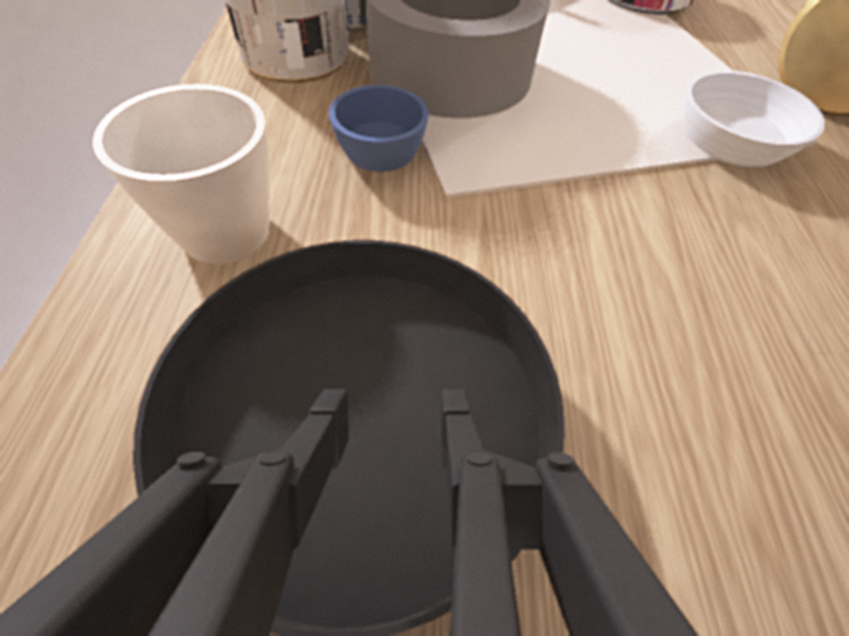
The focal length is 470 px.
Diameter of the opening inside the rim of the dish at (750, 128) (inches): 2.8
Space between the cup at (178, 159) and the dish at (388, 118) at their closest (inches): 1.8
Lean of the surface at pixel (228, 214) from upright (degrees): 11
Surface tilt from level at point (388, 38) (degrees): 90
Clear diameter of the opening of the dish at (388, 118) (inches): 1.8
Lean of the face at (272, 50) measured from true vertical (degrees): 0
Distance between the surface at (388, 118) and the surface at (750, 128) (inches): 8.8
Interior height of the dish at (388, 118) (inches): 0.7
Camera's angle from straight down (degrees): 35
